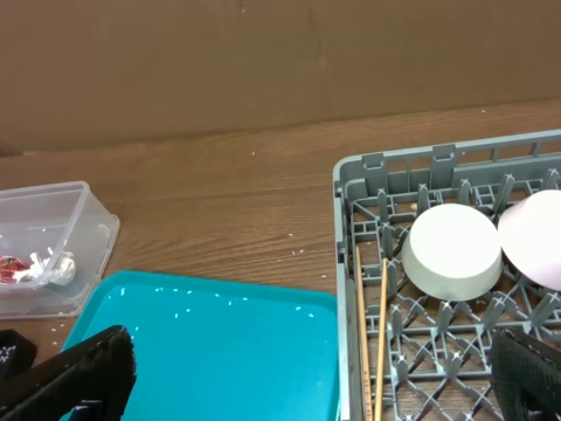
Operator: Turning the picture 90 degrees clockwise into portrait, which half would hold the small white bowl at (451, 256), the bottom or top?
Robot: Bottom
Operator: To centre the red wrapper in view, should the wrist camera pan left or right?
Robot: Left
